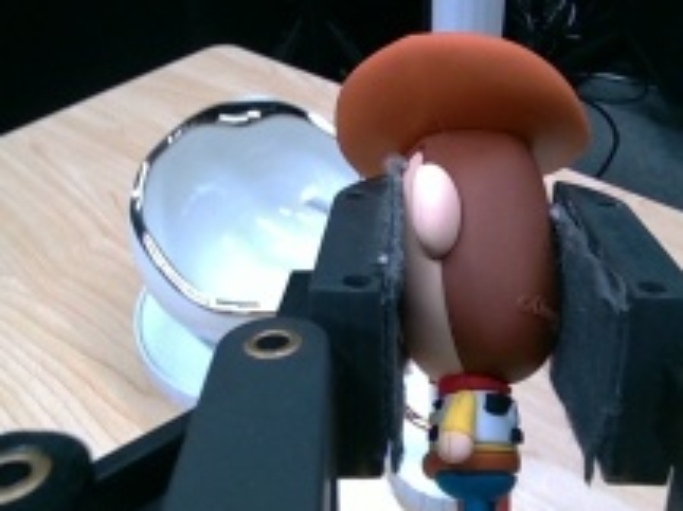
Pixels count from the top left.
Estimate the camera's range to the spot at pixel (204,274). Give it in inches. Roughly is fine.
approx. 16 in
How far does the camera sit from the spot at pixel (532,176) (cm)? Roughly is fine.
approx. 10 cm
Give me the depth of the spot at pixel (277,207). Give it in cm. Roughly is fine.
approx. 42 cm
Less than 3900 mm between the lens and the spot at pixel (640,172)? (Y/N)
Y
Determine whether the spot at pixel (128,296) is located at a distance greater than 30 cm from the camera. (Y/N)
Y
